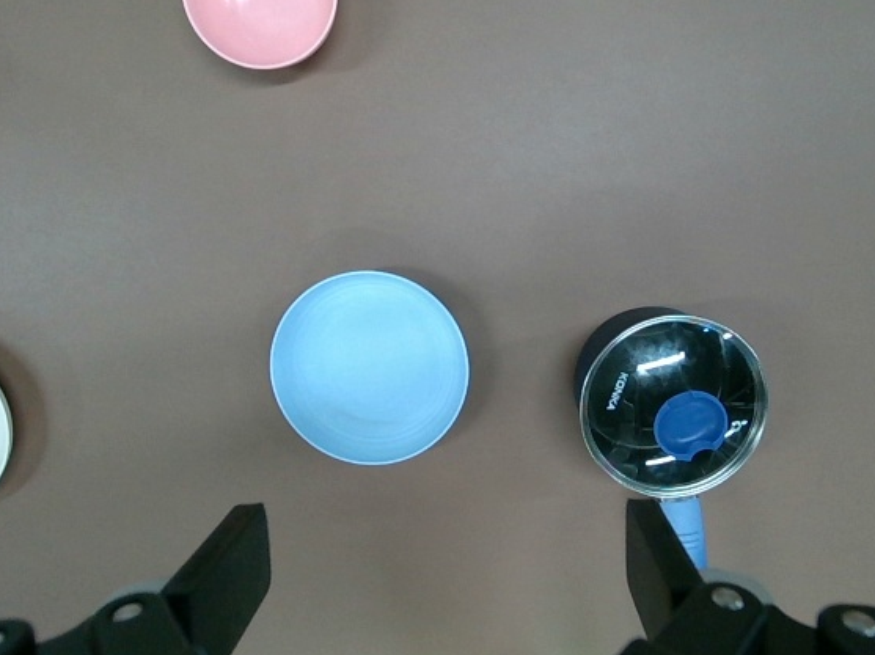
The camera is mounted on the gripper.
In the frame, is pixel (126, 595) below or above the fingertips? In the frame, pixel (126, 595) is below the fingertips.
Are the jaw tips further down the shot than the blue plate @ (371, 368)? Yes.
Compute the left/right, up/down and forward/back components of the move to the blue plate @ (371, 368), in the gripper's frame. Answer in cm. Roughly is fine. Go 10 cm to the left, 6 cm down and 42 cm forward.
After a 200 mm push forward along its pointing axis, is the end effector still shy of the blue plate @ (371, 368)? Yes.
